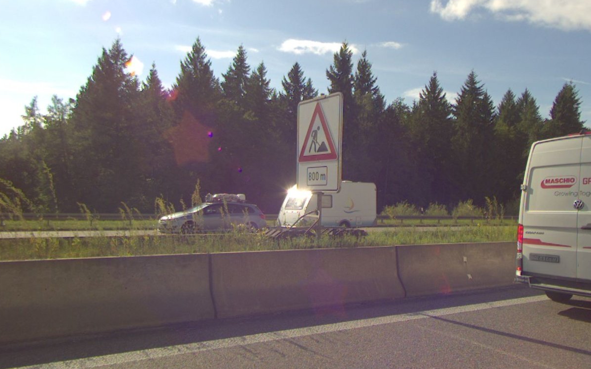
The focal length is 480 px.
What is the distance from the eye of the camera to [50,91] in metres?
58.1

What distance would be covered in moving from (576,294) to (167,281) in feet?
17.3

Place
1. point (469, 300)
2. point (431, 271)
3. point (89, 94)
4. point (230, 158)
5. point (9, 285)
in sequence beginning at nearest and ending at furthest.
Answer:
point (9, 285) < point (469, 300) < point (431, 271) < point (89, 94) < point (230, 158)

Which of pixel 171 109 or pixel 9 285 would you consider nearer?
pixel 9 285

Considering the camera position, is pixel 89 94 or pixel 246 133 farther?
pixel 246 133

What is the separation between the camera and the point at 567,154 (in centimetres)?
674

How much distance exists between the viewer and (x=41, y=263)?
5.44m

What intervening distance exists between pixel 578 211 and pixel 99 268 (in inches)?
243

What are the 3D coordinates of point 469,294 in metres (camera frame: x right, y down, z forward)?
(2.84, 1.75, 8.03)

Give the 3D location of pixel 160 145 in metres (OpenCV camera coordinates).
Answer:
(-20.80, -5.76, 73.86)

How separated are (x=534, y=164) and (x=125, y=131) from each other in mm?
59998

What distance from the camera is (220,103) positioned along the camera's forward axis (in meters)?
69.5

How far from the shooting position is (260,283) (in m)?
6.94

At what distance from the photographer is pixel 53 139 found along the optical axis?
58869mm

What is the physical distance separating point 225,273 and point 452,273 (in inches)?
183

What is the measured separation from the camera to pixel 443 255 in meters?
9.17

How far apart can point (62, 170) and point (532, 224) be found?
62314 millimetres

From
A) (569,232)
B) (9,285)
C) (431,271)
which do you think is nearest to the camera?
(9,285)

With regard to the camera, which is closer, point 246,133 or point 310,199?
point 310,199

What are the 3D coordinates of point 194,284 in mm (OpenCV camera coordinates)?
(-1362, 1280, 6379)

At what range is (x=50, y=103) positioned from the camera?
58373 millimetres

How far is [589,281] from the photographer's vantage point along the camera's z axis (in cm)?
634

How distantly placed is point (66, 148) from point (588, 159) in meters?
61.2
